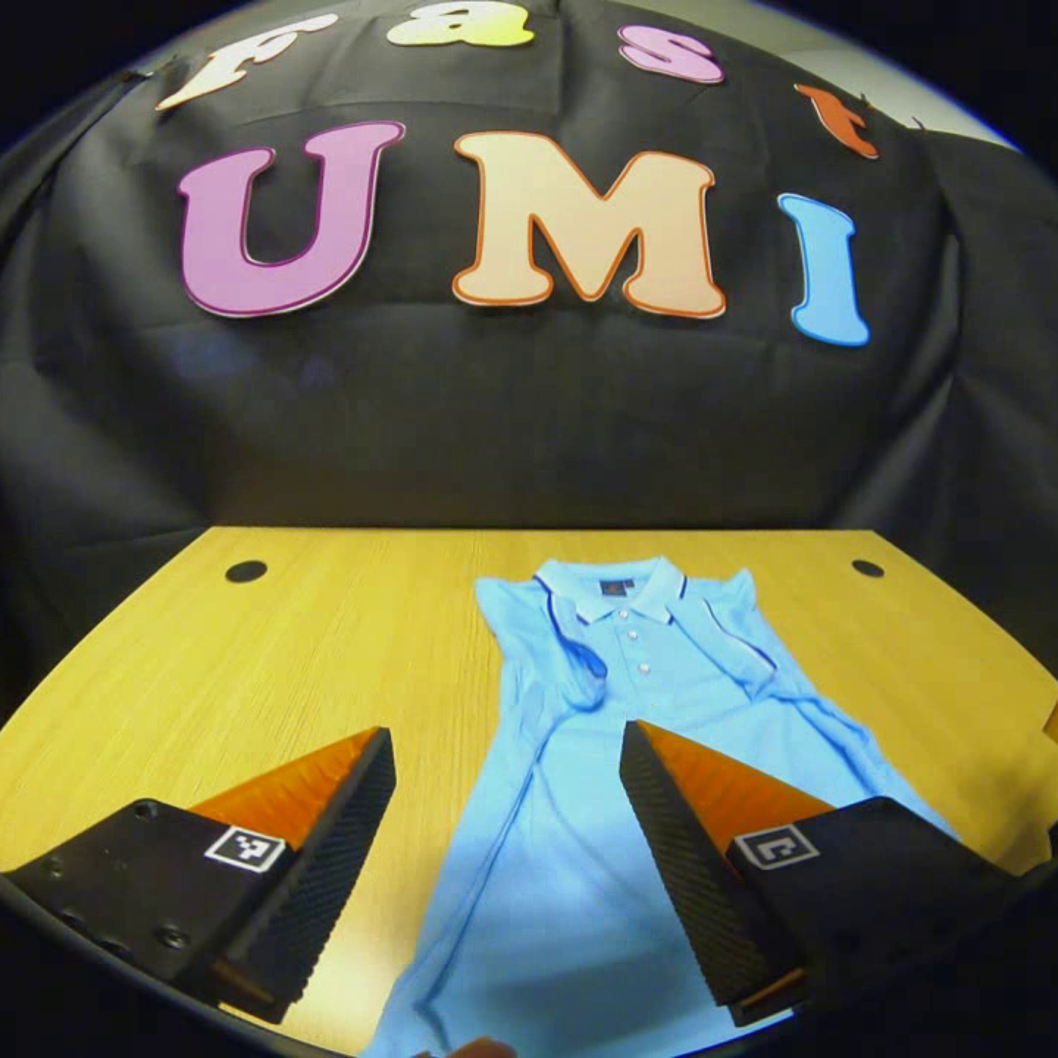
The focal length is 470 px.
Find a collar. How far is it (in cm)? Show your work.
Pixel: (572, 582)
Edges: (548, 590), (684, 590)
Size in pixels = 684 - 548 = 136 px
Real size ≈ 14.1 cm
Distance from the camera = focal length · real size / size in pixels = 470 · 14.1 / 136 = 48.7 cm
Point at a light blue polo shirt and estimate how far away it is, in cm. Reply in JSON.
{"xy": [540, 886], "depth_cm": 18.3}
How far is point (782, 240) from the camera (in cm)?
43.3
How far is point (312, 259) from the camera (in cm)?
42.1
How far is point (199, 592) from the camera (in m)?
0.438
